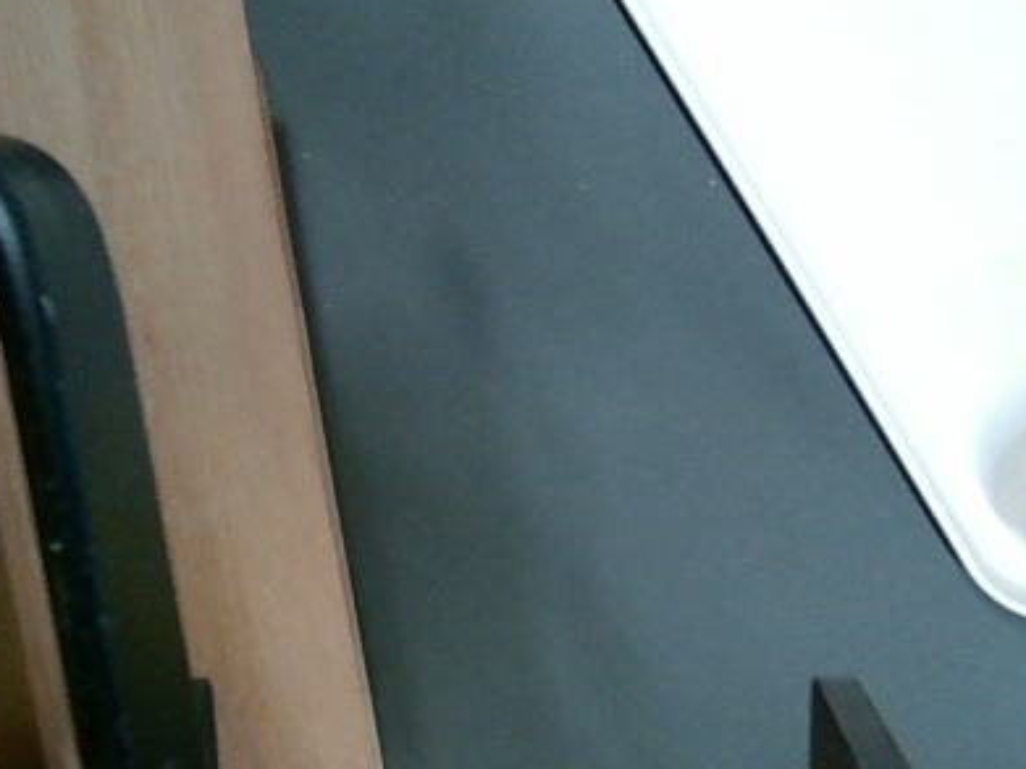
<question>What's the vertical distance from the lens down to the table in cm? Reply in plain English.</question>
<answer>The camera is 36.4 centimeters above the table.</answer>
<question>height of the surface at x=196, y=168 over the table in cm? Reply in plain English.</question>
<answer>Relative to the table, the height of the surface at x=196, y=168 is 17.4 centimeters.</answer>
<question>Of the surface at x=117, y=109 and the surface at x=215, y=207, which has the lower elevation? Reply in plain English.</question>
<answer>The one that's lower is the surface at x=215, y=207.</answer>
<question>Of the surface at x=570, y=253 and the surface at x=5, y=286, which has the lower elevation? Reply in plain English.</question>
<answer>The one that's lower is the surface at x=570, y=253.</answer>
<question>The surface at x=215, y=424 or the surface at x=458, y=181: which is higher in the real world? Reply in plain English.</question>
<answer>Of the surface at x=215, y=424 and the surface at x=458, y=181, the surface at x=215, y=424 is higher.</answer>
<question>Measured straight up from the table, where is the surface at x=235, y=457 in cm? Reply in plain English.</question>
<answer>Relative to the table, the height of the surface at x=235, y=457 is 18.8 centimeters.</answer>
